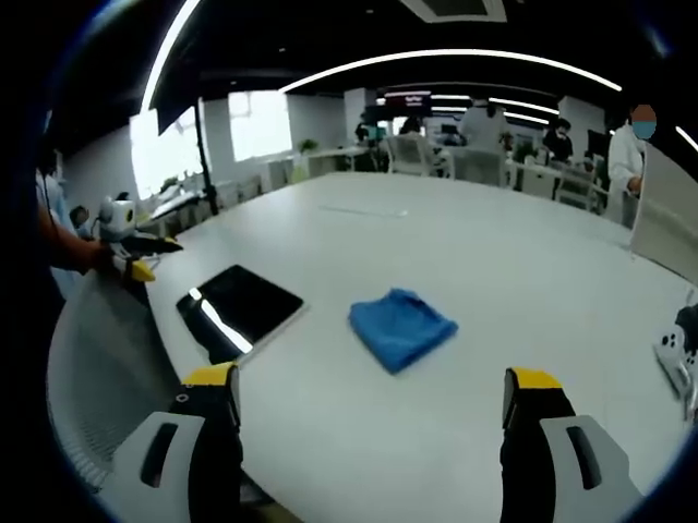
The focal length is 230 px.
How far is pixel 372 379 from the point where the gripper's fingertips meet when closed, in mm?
101

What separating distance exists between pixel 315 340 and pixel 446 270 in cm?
23.4

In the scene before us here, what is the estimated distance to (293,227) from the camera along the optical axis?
587 mm

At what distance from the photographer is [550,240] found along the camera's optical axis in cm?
42.8

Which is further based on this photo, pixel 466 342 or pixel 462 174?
pixel 462 174

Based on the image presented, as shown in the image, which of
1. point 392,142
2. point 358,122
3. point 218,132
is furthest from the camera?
point 358,122

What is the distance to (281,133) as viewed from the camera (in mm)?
4726

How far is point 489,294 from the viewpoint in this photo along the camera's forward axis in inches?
11.72

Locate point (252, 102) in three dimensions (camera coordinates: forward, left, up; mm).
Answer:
(3920, 2478, 3793)

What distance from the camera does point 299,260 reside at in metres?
0.43

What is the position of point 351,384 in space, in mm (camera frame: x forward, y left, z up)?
(207, 7, -117)

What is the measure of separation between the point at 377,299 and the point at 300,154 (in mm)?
4526

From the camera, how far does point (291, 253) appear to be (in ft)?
1.50

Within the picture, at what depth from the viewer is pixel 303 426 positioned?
0.549 ft

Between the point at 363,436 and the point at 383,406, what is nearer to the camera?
the point at 363,436

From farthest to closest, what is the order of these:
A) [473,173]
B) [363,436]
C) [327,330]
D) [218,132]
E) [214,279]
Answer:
[218,132]
[473,173]
[214,279]
[327,330]
[363,436]

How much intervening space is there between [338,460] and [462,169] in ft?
6.50

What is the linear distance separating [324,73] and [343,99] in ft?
6.60

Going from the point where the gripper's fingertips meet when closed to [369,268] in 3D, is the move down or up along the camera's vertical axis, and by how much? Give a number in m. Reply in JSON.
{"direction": "up", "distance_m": 0.051}

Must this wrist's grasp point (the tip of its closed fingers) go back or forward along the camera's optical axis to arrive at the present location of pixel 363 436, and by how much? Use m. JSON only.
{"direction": "forward", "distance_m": 0.030}

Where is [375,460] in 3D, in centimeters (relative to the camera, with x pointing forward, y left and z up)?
(13.8, -1.4, -15.9)

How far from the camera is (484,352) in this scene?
0.22m

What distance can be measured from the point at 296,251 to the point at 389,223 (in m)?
0.23

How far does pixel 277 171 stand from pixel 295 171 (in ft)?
2.44

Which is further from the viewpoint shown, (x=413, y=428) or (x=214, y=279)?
(x=214, y=279)

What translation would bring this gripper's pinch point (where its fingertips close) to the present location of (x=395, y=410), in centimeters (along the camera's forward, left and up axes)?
(5.0, -2.2, -7.6)

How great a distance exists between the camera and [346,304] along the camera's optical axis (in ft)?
1.02
